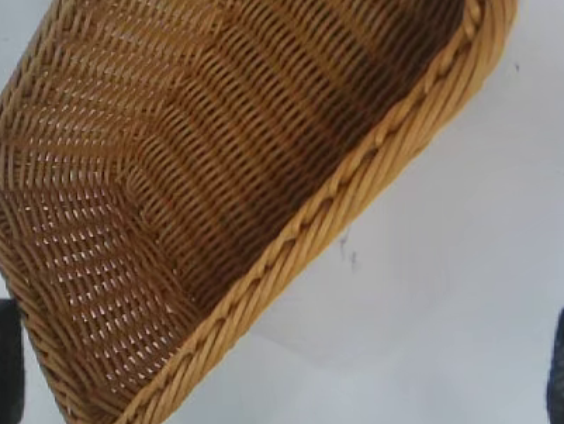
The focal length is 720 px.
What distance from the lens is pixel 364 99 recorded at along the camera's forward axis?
1.053 ft

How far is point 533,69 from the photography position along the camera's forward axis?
27.9cm

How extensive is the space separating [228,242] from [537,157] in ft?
0.530

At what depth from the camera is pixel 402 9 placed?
12.09 inches

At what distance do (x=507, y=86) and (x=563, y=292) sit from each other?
0.082m

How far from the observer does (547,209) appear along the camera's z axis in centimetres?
27.6

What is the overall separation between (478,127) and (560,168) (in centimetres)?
3.7

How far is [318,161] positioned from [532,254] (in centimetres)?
10.5

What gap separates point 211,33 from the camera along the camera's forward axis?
1.201ft

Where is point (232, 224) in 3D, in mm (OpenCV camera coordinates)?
(-25, 6, 369)

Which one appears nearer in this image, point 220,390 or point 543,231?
point 543,231

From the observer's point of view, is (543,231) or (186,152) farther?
(186,152)

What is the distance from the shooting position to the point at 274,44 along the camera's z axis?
34.9 cm

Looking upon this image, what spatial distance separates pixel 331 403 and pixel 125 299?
114 mm

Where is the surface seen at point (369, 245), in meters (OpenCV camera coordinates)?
(0.039, 0.015, 0.327)

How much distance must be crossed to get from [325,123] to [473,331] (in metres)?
0.112

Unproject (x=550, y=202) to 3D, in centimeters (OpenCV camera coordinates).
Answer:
(10.2, -0.4, 27.5)

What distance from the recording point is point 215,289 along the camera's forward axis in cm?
37.5

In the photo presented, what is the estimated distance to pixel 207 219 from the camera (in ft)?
1.243

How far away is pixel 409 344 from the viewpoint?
0.316 metres
